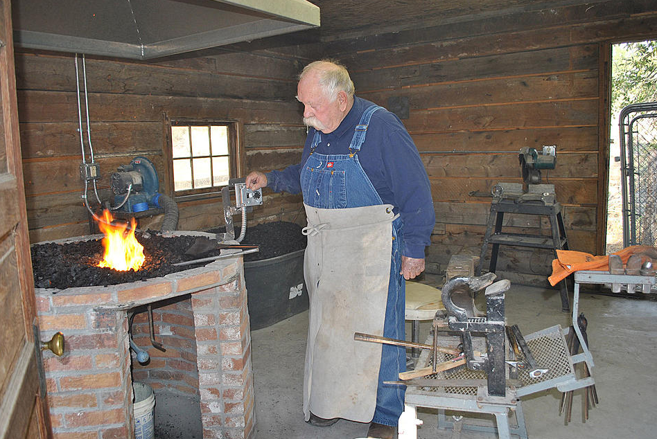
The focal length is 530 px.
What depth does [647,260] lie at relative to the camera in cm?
210

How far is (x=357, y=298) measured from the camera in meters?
2.36

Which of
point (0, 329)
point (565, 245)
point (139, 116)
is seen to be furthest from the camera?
point (565, 245)

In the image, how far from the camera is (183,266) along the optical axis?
2.26 m

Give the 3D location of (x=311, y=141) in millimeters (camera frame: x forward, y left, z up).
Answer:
(2533, 81, 374)

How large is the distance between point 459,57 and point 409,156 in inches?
119

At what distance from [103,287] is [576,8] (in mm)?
4239

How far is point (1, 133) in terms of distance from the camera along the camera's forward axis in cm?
98

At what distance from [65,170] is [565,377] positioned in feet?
9.37

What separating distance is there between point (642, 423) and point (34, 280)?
287cm

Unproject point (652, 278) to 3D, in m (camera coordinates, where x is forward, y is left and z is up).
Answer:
(2.05, -1.26, -0.23)

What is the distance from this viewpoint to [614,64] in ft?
22.5

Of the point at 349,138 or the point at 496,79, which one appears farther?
the point at 496,79

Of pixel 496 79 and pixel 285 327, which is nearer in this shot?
pixel 285 327

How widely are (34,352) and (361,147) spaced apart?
1.53 meters

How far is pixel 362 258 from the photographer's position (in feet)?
7.68

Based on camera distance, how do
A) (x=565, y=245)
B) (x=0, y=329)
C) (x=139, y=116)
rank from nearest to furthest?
1. (x=0, y=329)
2. (x=139, y=116)
3. (x=565, y=245)

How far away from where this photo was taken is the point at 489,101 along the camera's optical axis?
4.79 metres

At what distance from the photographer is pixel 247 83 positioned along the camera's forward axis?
4553mm

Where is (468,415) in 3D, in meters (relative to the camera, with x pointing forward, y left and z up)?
(2.79, -0.74, -1.04)

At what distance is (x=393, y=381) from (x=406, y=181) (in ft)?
3.04

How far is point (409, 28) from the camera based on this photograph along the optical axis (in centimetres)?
507

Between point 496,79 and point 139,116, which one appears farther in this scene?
point 496,79
